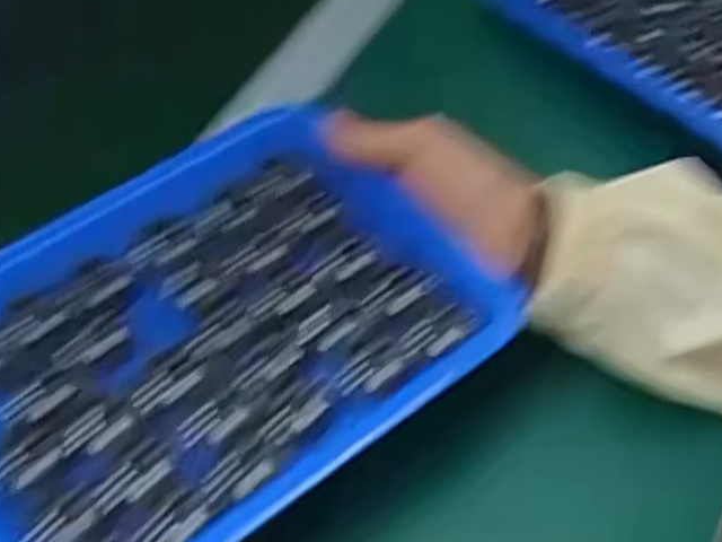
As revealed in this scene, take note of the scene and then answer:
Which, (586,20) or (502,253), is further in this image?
(586,20)

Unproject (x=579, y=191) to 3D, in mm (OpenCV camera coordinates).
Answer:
(96, -35, 371)

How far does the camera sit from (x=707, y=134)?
1.475ft

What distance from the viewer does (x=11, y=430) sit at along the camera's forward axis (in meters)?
0.35

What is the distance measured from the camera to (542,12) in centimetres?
52.4

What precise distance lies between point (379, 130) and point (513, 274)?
0.279 feet

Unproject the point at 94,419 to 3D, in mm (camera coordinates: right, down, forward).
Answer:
(-104, 60, 353)

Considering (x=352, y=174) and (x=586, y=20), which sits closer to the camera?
(x=352, y=174)

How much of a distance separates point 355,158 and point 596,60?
0.19m

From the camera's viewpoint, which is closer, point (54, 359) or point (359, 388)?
point (359, 388)

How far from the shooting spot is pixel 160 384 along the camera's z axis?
35.6 centimetres

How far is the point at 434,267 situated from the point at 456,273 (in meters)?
0.01

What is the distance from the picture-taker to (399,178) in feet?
1.24

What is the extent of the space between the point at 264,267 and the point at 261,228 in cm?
2.2

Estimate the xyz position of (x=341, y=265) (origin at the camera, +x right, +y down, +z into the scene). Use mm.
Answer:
(-7, -1, 381)

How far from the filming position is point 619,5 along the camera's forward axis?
1.722 ft

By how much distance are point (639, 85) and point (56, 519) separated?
36.5cm

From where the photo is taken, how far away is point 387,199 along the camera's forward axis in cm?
37.9

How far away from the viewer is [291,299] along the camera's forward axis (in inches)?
14.74

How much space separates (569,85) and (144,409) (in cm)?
29.9

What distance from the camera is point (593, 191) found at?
371mm

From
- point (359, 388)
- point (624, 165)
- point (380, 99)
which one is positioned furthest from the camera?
point (380, 99)

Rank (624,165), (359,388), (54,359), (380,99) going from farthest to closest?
(380,99) > (624,165) > (54,359) > (359,388)
